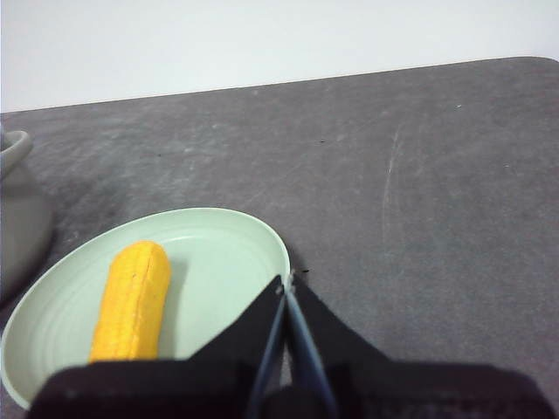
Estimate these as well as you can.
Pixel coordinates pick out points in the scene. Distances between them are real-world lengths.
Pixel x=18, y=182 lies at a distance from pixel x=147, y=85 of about 53.5 cm.
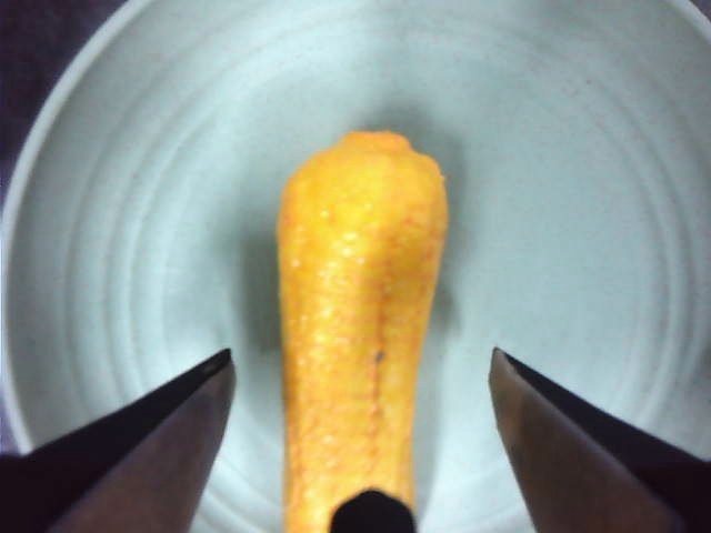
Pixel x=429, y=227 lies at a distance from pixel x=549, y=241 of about 5.5 cm.
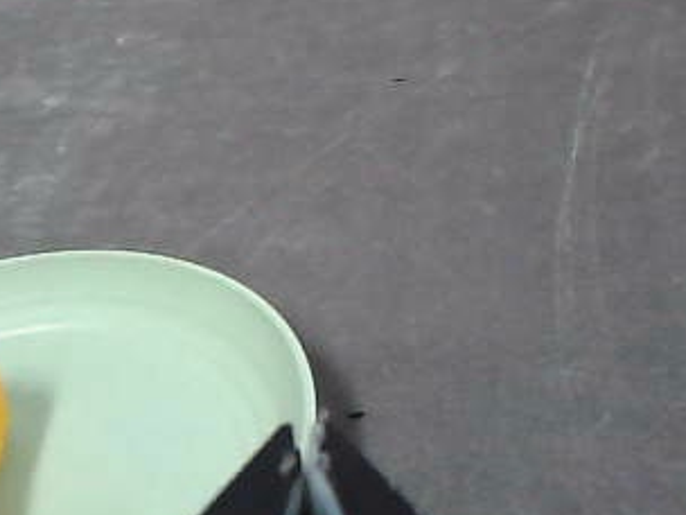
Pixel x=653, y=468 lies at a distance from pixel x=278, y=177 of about 22.0 cm.
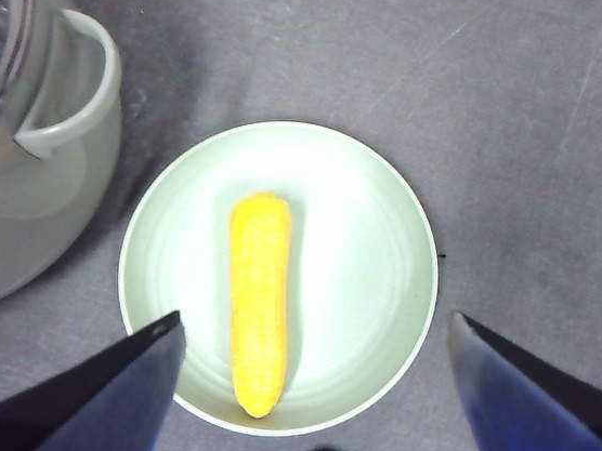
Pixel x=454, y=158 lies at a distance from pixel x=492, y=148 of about 3.0 cm.
